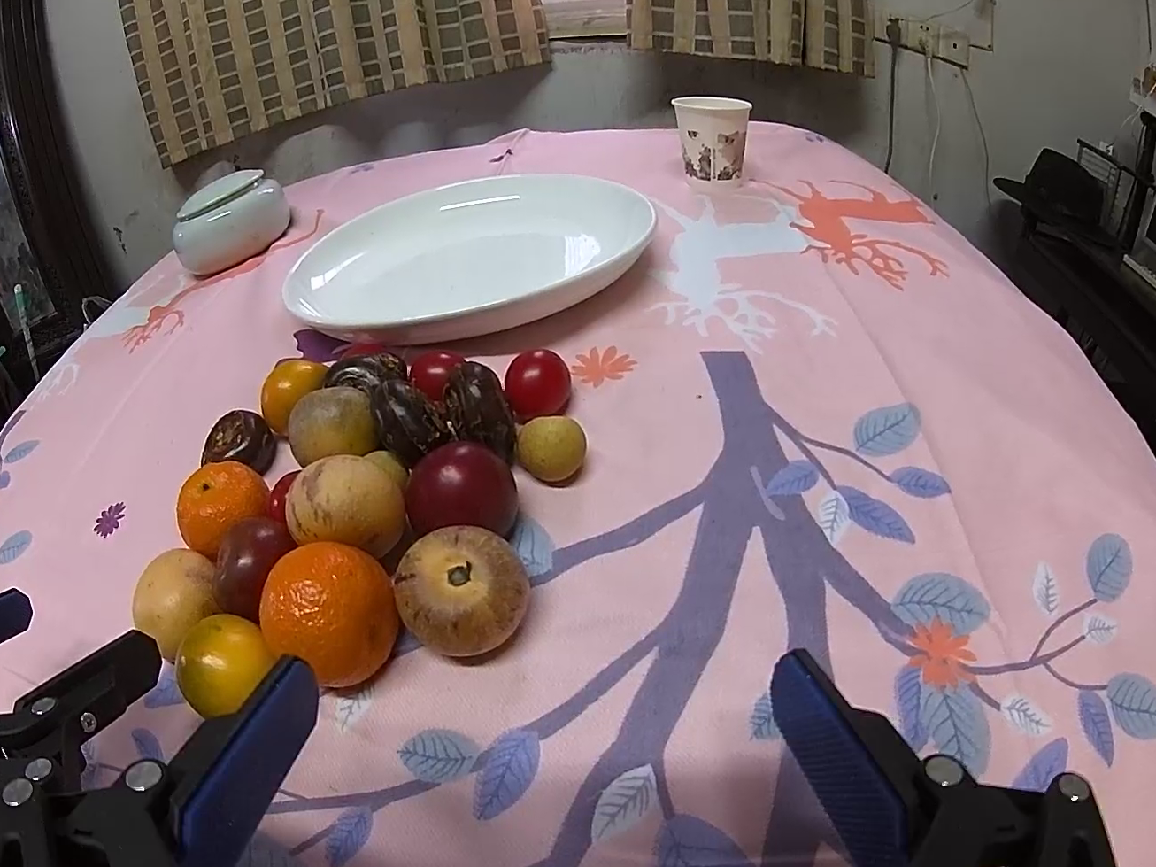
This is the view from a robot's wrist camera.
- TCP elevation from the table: 3.9 centimetres
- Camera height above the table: 16.1 centimetres
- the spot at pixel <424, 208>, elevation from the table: 2.0 centimetres
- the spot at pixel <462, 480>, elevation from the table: 2.9 centimetres
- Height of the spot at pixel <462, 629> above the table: 2.0 centimetres
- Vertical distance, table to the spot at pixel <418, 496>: 2.6 centimetres
